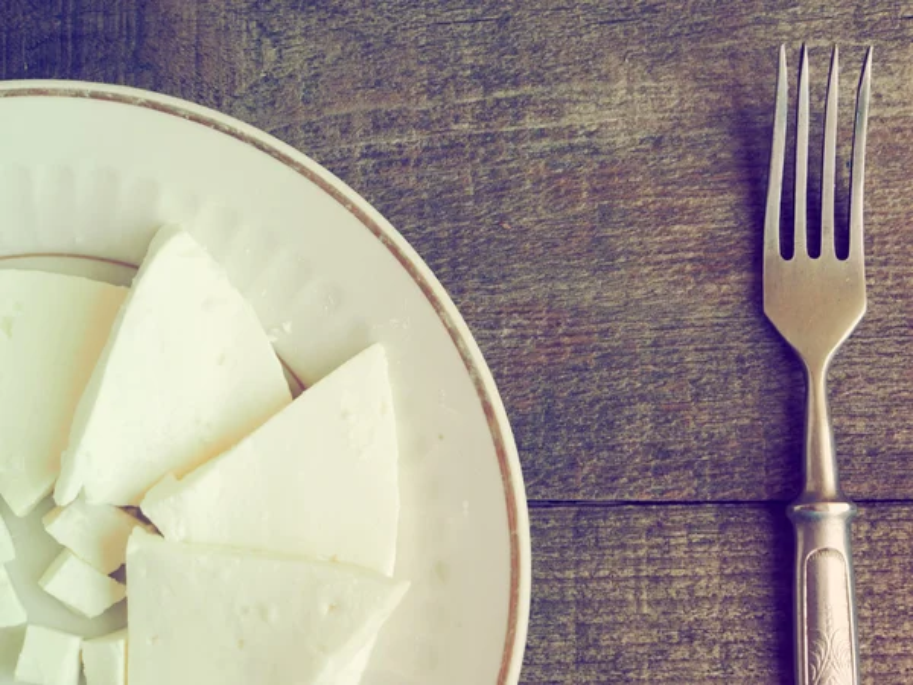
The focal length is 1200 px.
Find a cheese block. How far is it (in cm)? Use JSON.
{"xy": [171, 379], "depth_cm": 27.3}
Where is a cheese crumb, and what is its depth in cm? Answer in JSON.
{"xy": [81, 585], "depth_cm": 27.4}
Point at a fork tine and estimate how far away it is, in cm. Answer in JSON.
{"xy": [776, 162], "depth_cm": 29.1}
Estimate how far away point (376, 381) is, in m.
0.277
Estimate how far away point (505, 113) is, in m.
0.302
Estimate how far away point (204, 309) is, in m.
0.275
